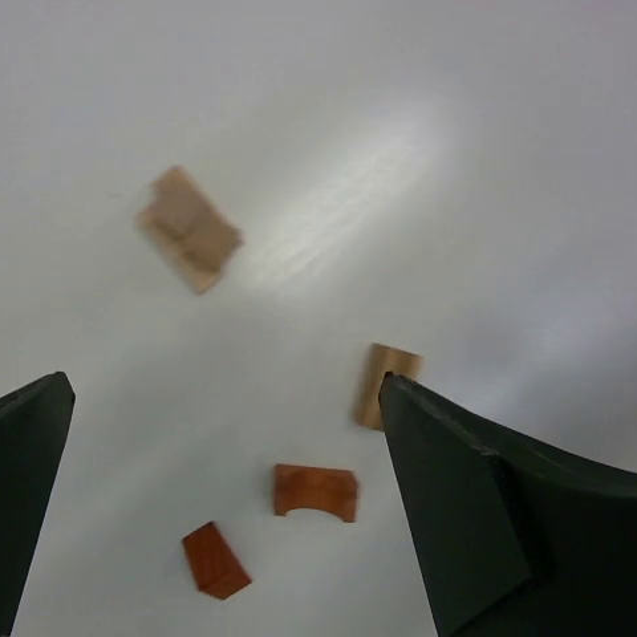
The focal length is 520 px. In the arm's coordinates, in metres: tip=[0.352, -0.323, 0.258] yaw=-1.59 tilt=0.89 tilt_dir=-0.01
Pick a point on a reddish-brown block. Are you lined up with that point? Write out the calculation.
Reddish-brown block: pixel (219, 573)
Spot straight below the gripper: (241, 349)
Offset right in the image ≈ -0.018 m
Offset up in the image ≈ -0.163 m
Image right, in the arm's axes = (cos(yaw), sin(yaw)) = (cos(-1.59), sin(-1.59)) = (-0.019, -1.000)
Image up, in the arm's axes = (-sin(yaw), cos(yaw)) = (1.000, -0.019)
Move = offset right · image right + offset up · image up = -0.018 · (-0.019, -1.000) + (-0.163) · (1.000, -0.019) = (-0.163, 0.021) m
Goal = tip + move = (0.352, -0.323) + (-0.163, 0.021) = (0.189, -0.302) m
Distance to move = √((-0.163)² + 0.021²) = 0.164 m
Lined up (within 0.02 m)? 0.164 ≥ 0.02, so no
